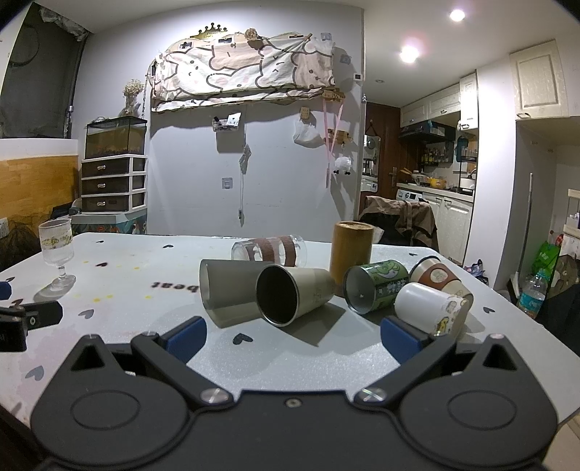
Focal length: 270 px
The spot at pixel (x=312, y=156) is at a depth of 127.4 cm.
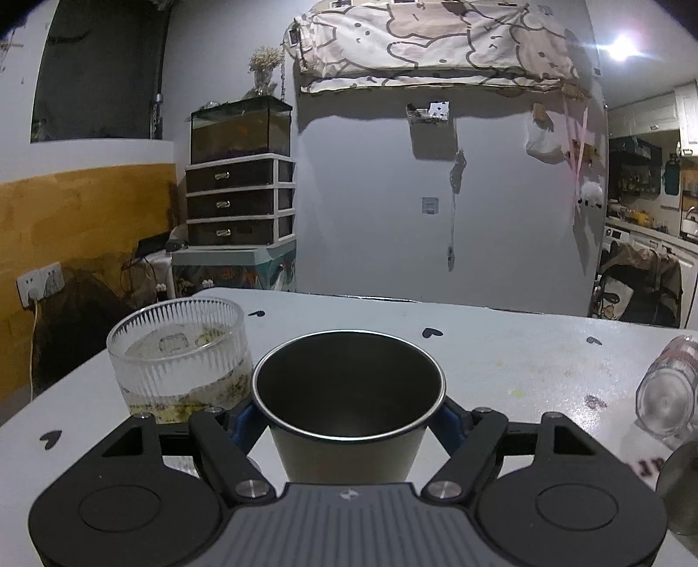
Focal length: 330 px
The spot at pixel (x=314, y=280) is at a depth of 118.7 cm.
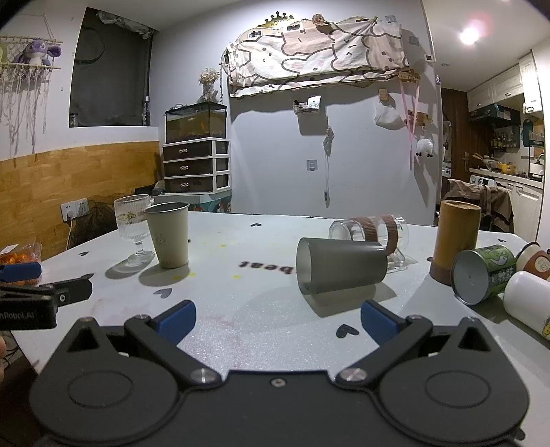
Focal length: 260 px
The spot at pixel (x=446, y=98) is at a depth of 239.8 cm.
